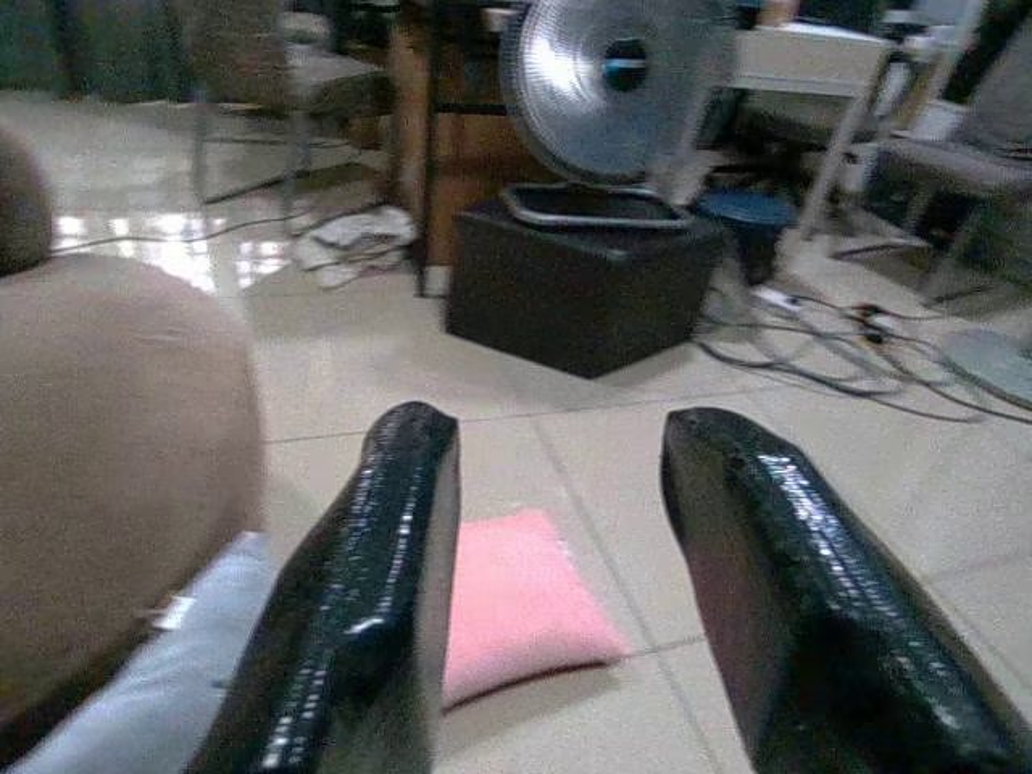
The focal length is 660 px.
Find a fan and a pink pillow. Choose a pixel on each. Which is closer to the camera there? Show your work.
Fan: at (610, 81), depth: about 120.6 cm
Pink pillow: at (528, 620), depth: about 81.3 cm
Depths: 81.3 < 120.6
Closer to the camera: pink pillow
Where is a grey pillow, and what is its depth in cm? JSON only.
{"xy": [145, 724], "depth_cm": 47.4}
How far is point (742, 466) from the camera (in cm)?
7.5
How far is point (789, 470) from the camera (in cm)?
7.3
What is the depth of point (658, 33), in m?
1.188
